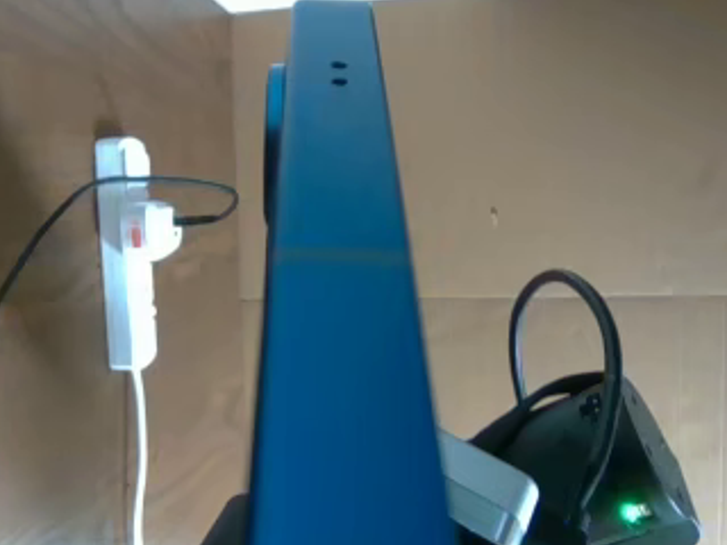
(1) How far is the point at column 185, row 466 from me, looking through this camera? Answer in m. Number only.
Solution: 0.829
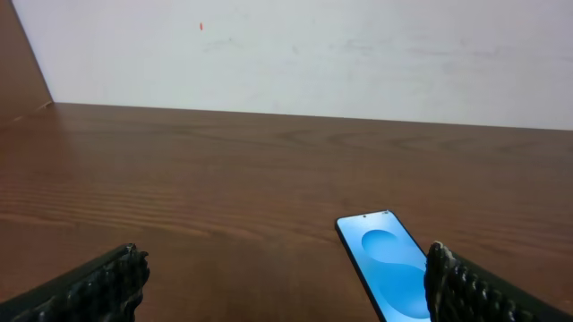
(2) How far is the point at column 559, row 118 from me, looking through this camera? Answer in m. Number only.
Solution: 0.588
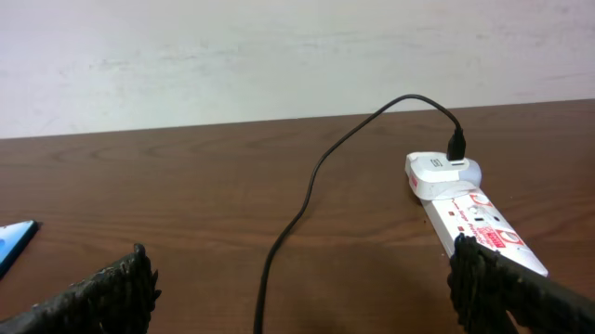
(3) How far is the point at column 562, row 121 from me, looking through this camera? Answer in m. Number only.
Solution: 0.503
